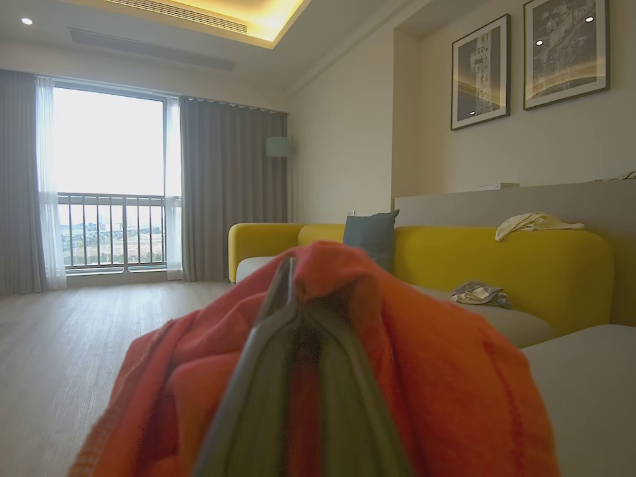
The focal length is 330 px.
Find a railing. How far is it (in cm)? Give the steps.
Location: (112, 224)
Edges: (111, 194), (114, 270)
Size in the image = √((114 - 111)² + (270 - 194)²) = 76 px
True size ≈ 79.0 cm
Distance = focal length · true size / size in the image = 330 · 79.0 / 76 = 343.0 cm
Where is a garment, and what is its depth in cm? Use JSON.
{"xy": [536, 220], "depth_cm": 133.8}
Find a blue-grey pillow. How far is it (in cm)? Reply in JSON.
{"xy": [369, 230], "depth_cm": 206.6}
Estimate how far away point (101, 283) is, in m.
3.216
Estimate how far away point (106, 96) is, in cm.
330.4
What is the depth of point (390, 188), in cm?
256.6
